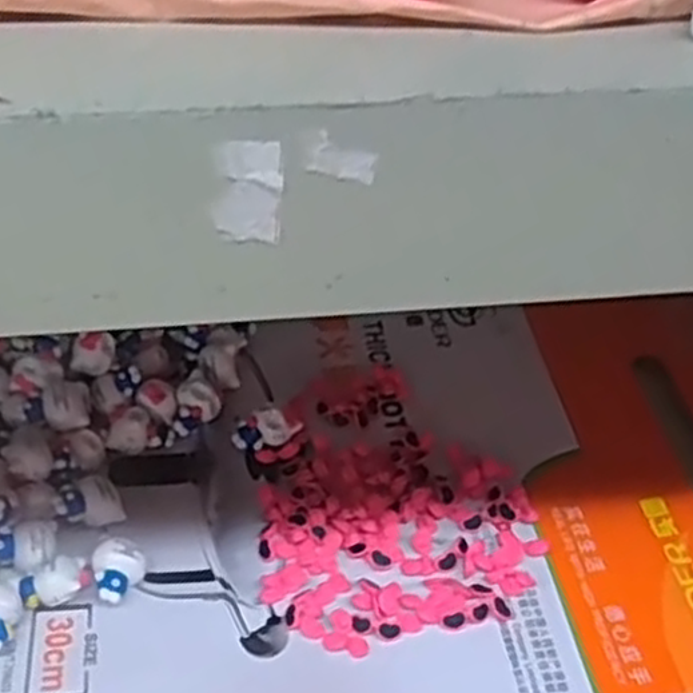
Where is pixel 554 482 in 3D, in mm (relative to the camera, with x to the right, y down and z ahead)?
(113, 75, 527)

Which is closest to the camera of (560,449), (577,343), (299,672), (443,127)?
(443,127)

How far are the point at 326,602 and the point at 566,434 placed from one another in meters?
0.182

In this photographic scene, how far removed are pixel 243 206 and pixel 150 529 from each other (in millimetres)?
266

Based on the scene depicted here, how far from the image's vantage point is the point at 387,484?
49.5 centimetres

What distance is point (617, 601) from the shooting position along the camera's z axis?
453 millimetres

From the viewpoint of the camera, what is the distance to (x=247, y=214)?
246mm

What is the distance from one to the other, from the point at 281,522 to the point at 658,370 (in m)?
0.252

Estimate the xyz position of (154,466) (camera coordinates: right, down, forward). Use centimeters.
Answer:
(-10.1, 6.4, 50.2)

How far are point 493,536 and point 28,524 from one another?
0.225m

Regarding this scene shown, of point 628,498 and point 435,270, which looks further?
point 628,498

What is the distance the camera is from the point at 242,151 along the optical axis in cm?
23.6

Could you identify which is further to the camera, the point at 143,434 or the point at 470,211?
the point at 143,434

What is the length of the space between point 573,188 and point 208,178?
0.307 ft

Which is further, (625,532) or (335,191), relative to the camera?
(625,532)

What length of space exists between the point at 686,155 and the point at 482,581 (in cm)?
24.9

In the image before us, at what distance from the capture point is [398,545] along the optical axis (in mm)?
469

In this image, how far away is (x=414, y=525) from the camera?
47.9cm

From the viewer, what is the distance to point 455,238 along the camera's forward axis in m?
0.264

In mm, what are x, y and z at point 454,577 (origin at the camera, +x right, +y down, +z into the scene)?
(52, 111, 455)

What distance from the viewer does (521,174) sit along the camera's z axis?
0.832 ft

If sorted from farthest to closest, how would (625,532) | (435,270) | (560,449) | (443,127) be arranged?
(560,449) → (625,532) → (435,270) → (443,127)

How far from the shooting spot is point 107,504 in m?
0.465
